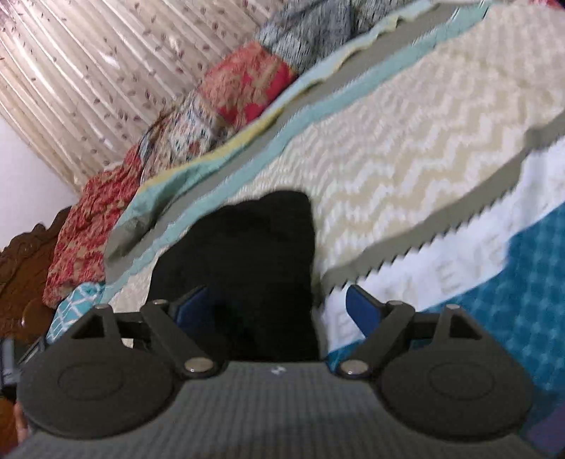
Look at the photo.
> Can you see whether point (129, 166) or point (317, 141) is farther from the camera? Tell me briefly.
point (129, 166)
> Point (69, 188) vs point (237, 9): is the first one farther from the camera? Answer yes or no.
Yes.
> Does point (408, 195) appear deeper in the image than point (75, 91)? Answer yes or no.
No.
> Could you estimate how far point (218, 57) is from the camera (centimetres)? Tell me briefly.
Maybe 112.9 cm.
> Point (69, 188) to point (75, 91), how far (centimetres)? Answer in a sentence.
That's roughly 62.9 cm.
